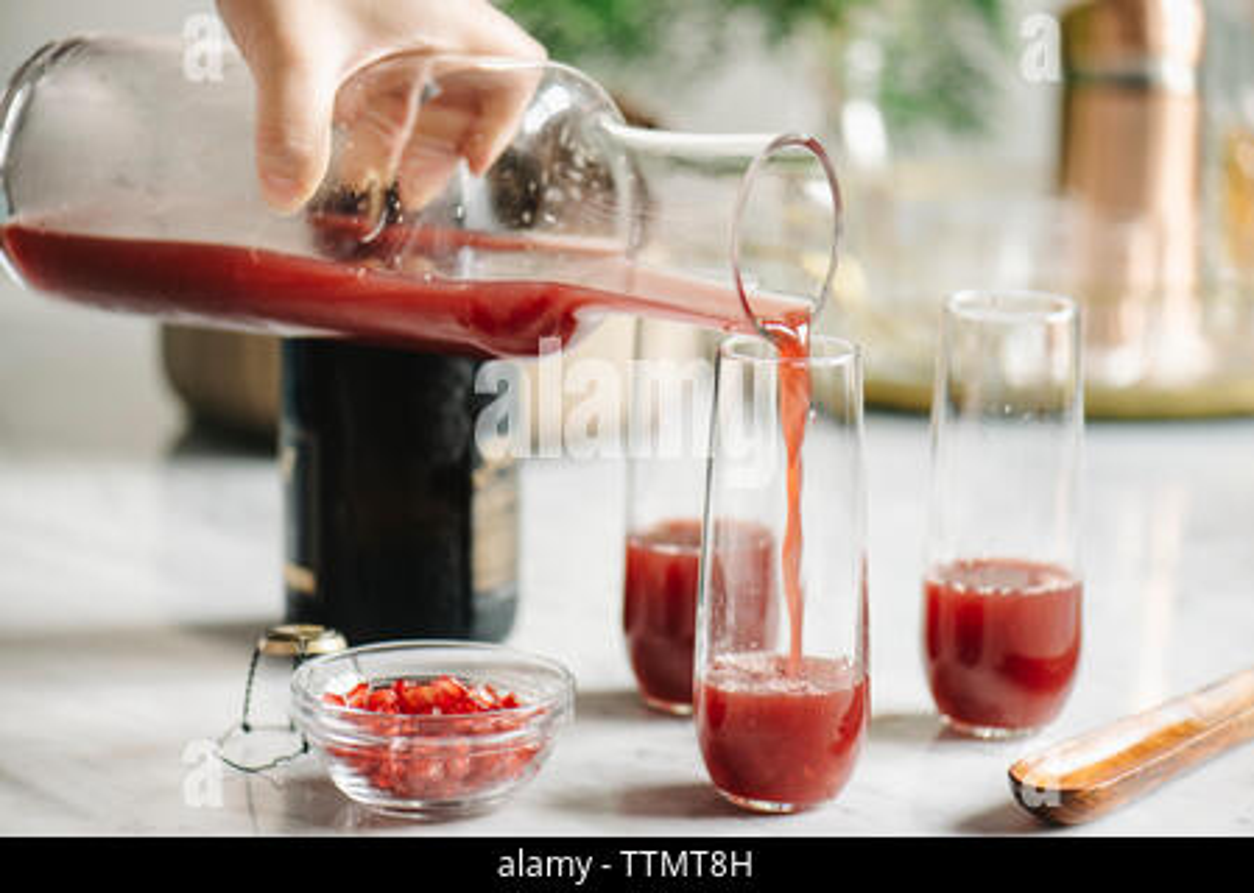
depth reading for the dark wine bottle: 110.7 centimeters
the small glass bowl range from camera: 96.5 centimeters
point (113, 489) or the tall glass seen at (786, 576) nearer camera: the tall glass seen at (786, 576)
lens-to-point (543, 171) distance: 103.6 centimeters
Euclidean the dark wine bottle seen at (392, 498)–the tall glass seen at (786, 576): 17.9 centimeters
